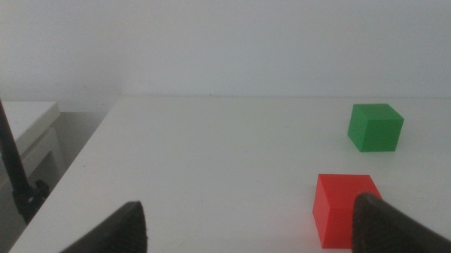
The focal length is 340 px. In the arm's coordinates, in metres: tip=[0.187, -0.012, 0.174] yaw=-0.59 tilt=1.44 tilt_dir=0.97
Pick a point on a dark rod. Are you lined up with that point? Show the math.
Dark rod: pixel (10, 156)
Going straight down, the gripper lands: below the image
Error right in the image ≈ -0.294 m
Error up in the image ≈ 0.286 m
Image right, in the arm's axes = (cos(yaw), sin(yaw)) = (cos(-0.59), sin(-0.59)) = (0.831, -0.556)
Image up, in the arm's axes = (-sin(yaw), cos(yaw)) = (0.556, 0.831)
Move = error right × image right + error up × image up = -0.294 × (0.831, -0.556) + 0.286 × (0.556, 0.831) = (-0.085, 0.401) m
New position = tip + move = (0.187, -0.012) + (-0.085, 0.401) = (0.102, 0.389) m
Length of the move = √((-0.085)² + 0.401²) = 0.410 m
Lined up (within 0.02 m)? 0.410 ≥ 0.02, so no
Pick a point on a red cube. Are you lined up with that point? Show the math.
Red cube: pixel (339, 187)
Going straight down, the gripper lands: below the image
Error right in the image ≈ 0.095 m
Error up in the image ≈ 0.172 m
Image right, in the arm's axes = (cos(yaw), sin(yaw)) = (cos(-0.59), sin(-0.59)) = (0.831, -0.556)
Image up, in the arm's axes = (-sin(yaw), cos(yaw)) = (0.556, 0.831)
Move = error right × image right + error up × image up = 0.095 × (0.831, -0.556) + 0.172 × (0.556, 0.831) = (0.175, 0.090) m
New position = tip + move = (0.187, -0.012) + (0.175, 0.090) = (0.362, 0.078) m
Length of the move = √(0.175² + 0.090²) = 0.197 m
Lined up (within 0.02 m)? 0.197 ≥ 0.02, so no
